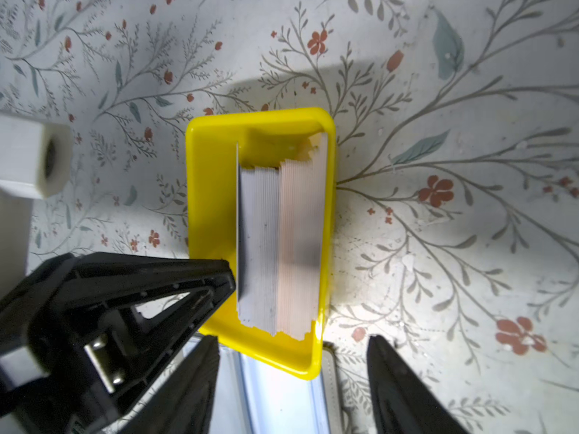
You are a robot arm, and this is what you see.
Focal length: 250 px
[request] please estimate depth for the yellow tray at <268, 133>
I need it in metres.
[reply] 0.142 metres
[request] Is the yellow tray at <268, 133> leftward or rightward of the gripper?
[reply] left
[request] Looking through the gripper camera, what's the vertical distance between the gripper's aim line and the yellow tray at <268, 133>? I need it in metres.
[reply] 0.059 metres up
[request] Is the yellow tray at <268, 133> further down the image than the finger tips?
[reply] no
